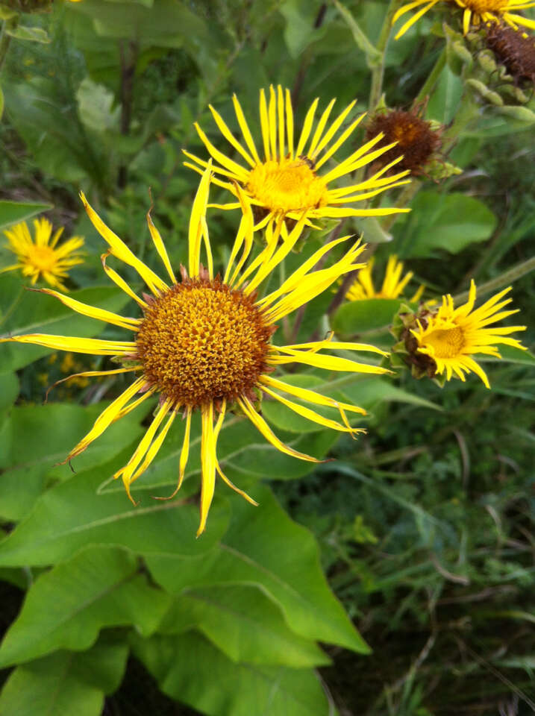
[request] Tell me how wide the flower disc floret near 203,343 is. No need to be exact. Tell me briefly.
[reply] About 3cm, judging by the image.
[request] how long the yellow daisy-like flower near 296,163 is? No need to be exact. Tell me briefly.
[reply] Probably 6cm.
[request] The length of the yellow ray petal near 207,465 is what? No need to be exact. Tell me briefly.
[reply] About 3cm.
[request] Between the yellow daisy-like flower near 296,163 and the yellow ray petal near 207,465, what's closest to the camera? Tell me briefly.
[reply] That would be the yellow ray petal.
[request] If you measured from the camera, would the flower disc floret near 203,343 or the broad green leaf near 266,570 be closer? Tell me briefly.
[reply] Closer: the flower disc floret
